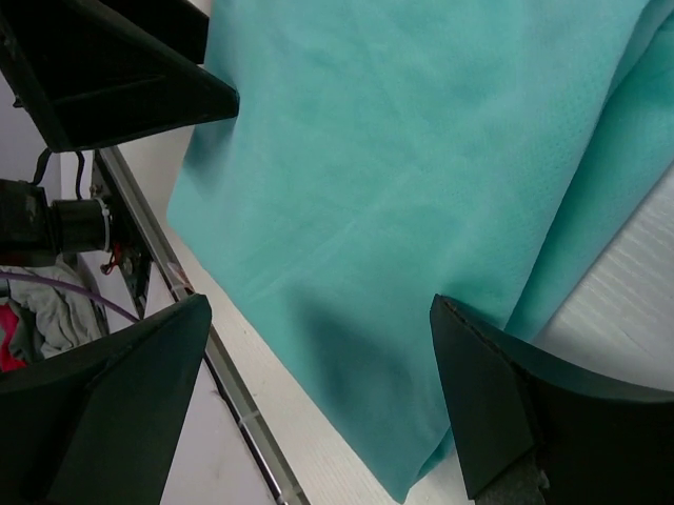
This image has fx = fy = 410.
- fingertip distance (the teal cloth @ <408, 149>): 0.065 m.
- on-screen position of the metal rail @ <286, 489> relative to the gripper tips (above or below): Below.
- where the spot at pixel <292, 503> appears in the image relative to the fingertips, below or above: Below.
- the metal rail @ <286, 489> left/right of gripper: Left.
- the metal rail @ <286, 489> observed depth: 0.283 m.
